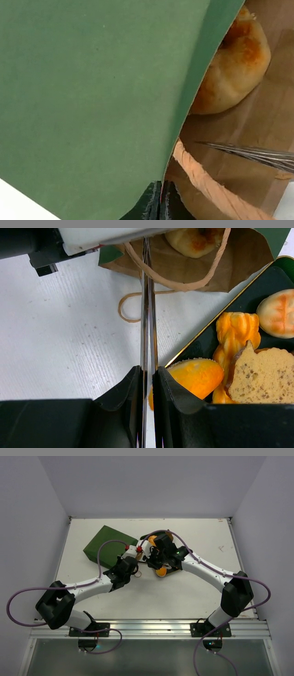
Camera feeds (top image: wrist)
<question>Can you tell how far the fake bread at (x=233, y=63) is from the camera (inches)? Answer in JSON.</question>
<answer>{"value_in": 8.8}</answer>
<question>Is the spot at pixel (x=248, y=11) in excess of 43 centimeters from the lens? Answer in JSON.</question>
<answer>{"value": false}</answer>
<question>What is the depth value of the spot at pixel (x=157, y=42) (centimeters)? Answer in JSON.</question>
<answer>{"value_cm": 17.3}</answer>
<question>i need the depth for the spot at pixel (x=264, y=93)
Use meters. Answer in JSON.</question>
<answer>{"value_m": 0.234}</answer>
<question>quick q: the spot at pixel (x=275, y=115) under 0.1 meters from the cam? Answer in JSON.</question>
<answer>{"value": false}</answer>
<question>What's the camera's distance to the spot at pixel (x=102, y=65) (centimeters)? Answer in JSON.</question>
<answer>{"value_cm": 18.7}</answer>
